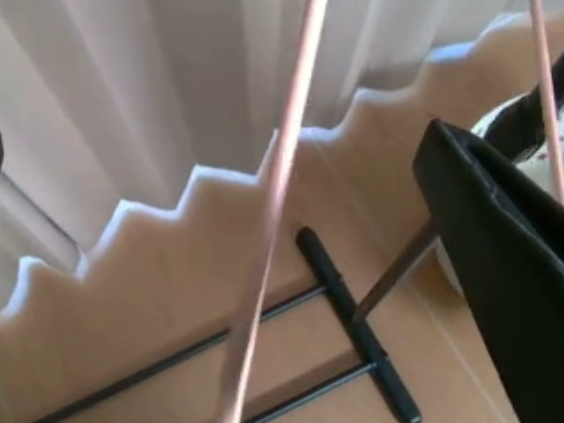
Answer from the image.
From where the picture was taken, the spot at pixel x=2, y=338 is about 111.3 centimetres away.
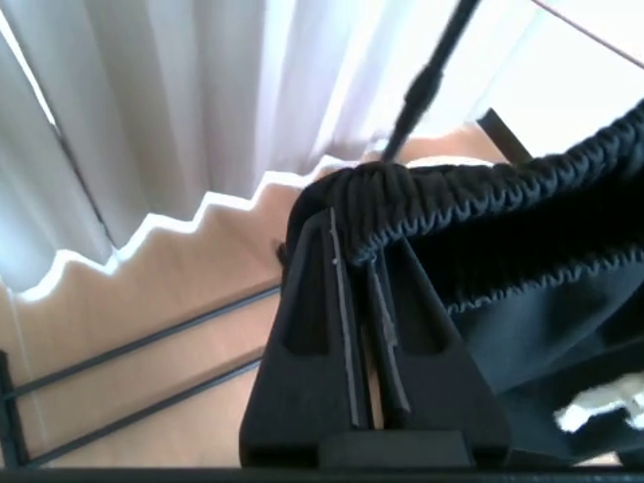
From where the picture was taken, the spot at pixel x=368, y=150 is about 135.6 centimetres away.
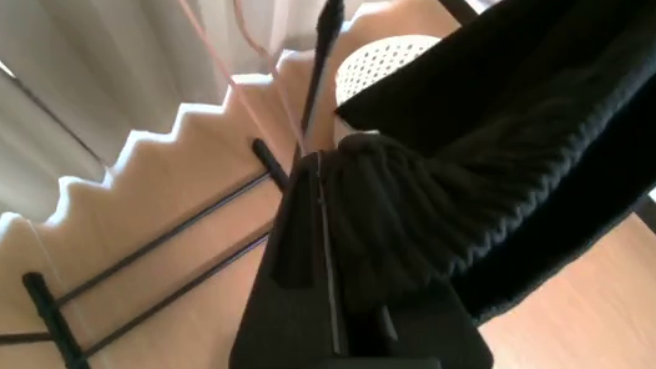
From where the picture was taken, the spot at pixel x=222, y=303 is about 114.0 centimetres away.
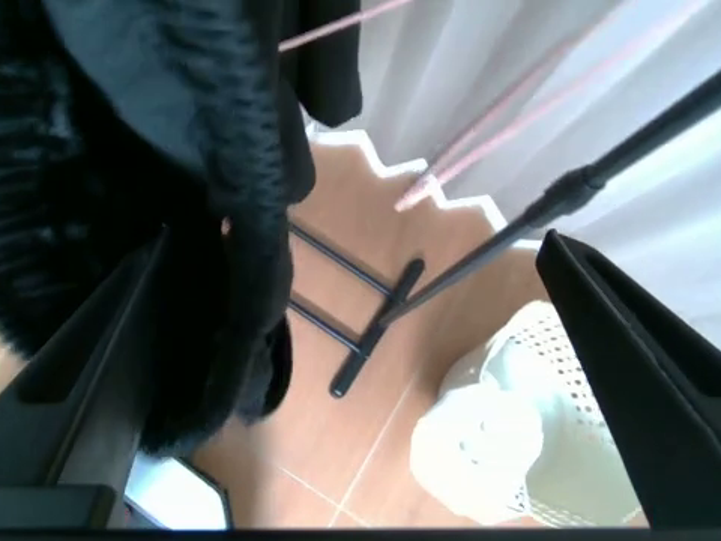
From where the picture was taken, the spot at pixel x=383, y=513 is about 108.8 centimetres away.
